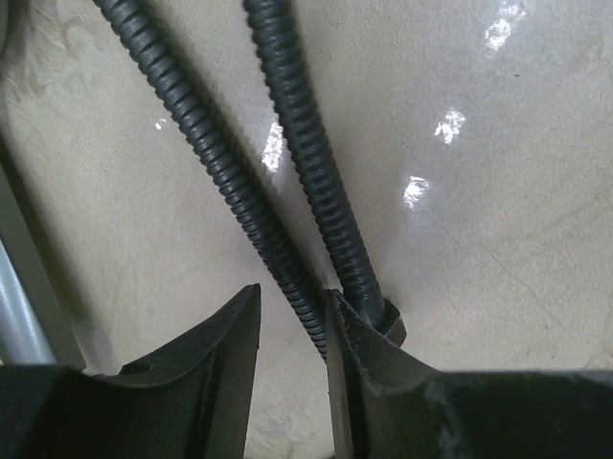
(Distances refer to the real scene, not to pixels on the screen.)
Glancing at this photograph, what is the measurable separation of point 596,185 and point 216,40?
5.14 inches

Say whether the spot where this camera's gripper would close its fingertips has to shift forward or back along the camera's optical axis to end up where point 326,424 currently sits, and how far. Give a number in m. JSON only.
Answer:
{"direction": "forward", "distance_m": 0.068}

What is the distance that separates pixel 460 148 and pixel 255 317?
0.293ft

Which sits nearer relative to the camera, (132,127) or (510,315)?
(132,127)

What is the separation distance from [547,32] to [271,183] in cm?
9.5

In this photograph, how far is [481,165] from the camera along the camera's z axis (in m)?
0.12

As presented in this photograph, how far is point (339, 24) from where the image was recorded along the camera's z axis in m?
0.11

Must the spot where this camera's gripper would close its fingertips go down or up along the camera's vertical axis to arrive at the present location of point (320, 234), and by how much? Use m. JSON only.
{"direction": "up", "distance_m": 0.024}

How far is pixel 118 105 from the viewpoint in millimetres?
131

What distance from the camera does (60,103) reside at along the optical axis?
134 millimetres

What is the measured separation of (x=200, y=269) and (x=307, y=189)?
2.73 inches

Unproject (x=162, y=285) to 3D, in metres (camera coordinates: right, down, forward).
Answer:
(-0.071, 0.025, 0.176)

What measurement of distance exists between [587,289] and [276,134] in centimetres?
13.2

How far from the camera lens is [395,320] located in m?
0.15

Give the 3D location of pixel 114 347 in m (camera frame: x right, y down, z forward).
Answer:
(-0.111, 0.065, 0.207)

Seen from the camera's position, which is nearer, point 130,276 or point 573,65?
point 573,65

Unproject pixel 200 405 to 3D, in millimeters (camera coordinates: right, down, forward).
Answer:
(-20, 31, 67)

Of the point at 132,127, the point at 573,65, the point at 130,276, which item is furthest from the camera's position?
the point at 130,276

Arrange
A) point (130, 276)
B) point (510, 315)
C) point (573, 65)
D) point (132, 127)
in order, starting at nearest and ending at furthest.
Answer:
point (573, 65) → point (132, 127) → point (510, 315) → point (130, 276)

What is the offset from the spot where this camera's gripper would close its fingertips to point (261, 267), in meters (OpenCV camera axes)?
(-0.014, -0.010, 0.012)

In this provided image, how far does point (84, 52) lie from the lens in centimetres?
12.2

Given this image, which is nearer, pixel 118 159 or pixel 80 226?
pixel 118 159

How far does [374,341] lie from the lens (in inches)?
3.53

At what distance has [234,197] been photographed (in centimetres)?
13.2

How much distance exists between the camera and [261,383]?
0.20 m

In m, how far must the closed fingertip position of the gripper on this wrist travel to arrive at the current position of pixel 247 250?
0.03

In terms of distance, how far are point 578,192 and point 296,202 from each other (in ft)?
0.32
